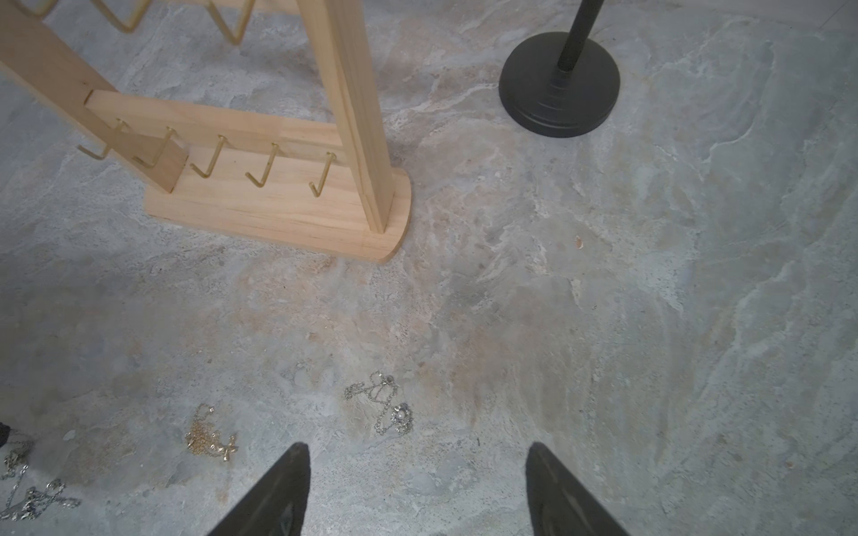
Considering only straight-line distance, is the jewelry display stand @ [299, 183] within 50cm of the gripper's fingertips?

Yes

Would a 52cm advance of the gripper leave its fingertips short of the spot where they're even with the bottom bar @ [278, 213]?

No

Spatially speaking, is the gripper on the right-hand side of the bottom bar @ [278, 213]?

Yes

